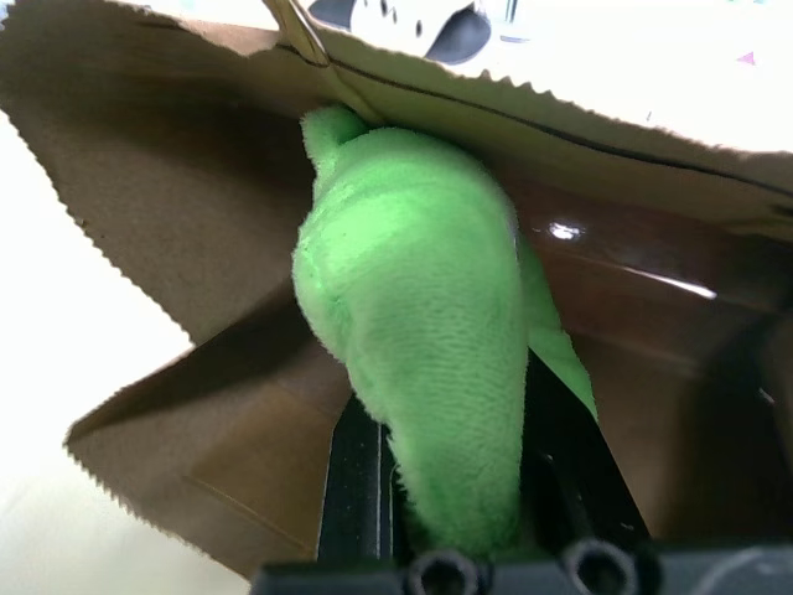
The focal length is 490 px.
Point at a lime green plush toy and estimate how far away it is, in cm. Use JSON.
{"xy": [421, 361], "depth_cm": 5.5}
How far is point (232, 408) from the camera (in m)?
0.119
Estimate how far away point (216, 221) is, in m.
0.112
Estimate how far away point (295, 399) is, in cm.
12.7
